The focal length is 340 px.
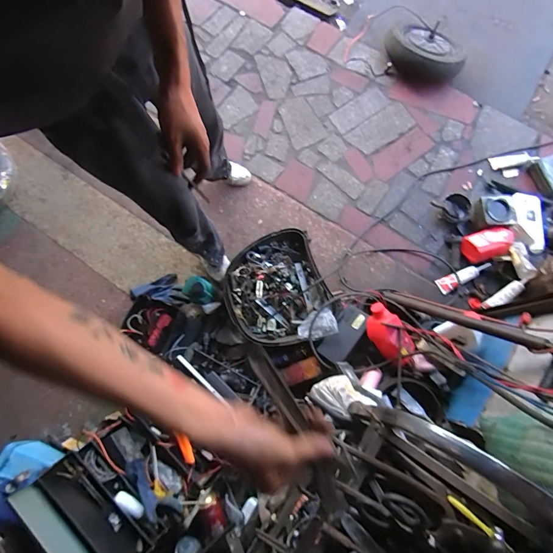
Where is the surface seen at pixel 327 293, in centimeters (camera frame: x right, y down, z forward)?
(18.2, 5.9, 121.9)

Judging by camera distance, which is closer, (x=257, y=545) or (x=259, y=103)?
(x=257, y=545)

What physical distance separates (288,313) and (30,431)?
3.307 ft

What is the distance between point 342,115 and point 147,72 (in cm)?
128.2

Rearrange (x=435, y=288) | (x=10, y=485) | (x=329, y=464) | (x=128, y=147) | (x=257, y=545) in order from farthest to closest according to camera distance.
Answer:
(x=435, y=288) > (x=10, y=485) > (x=257, y=545) > (x=128, y=147) > (x=329, y=464)

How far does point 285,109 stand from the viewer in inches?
65.64

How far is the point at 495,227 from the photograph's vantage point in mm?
1384

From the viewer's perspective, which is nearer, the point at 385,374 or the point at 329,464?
the point at 329,464

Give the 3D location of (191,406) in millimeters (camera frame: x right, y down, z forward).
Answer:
(-83, 127, 335)

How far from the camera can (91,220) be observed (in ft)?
4.709

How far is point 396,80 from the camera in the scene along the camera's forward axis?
1.826m

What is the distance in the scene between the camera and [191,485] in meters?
1.112

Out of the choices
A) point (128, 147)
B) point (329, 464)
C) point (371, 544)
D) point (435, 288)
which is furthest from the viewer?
point (435, 288)

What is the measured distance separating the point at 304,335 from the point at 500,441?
658 mm

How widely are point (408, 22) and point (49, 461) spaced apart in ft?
8.498

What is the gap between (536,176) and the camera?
163.7 centimetres

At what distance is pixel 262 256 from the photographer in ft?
4.227

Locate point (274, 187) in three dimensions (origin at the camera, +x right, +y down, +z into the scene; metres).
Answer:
(-0.007, -0.391, 1.507)

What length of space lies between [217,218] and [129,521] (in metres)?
1.071

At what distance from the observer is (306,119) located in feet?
5.436

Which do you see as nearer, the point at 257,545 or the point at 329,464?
the point at 329,464

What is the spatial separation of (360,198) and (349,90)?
64.1 cm

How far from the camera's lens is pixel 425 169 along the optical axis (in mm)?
1619
